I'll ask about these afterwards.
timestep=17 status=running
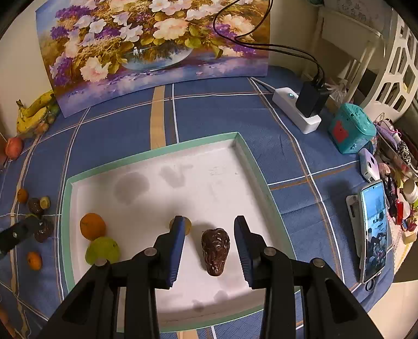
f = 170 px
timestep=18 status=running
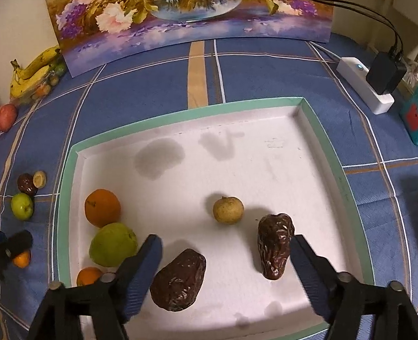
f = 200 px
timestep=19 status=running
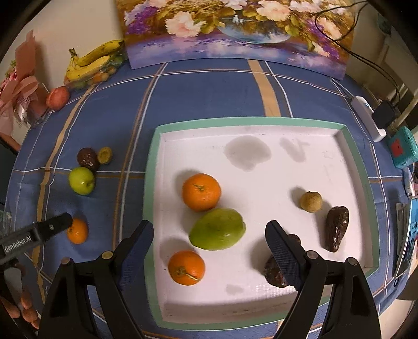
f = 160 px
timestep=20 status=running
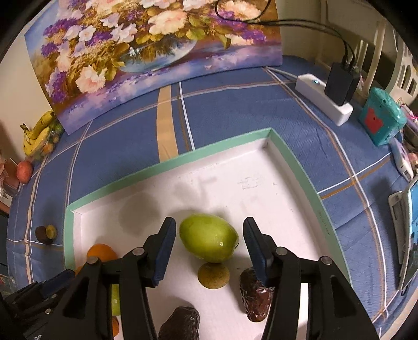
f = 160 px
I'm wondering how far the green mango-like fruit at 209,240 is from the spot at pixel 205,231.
About 0.3 in.
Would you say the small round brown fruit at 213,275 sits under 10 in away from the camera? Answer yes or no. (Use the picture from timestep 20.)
Yes.
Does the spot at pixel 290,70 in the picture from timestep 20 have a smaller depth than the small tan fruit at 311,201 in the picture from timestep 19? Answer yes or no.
No.
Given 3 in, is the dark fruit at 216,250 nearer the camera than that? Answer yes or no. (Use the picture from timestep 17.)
No.
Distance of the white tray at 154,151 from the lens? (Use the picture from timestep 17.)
About 9.0 in.
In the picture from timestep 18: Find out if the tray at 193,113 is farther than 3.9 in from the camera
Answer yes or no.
Yes.
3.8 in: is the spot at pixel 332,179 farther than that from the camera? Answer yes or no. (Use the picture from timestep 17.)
Yes.
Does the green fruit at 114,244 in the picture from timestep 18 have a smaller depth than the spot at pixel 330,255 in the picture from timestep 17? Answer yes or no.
Yes.
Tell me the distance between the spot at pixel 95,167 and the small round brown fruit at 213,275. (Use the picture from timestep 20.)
About 9.4 in.
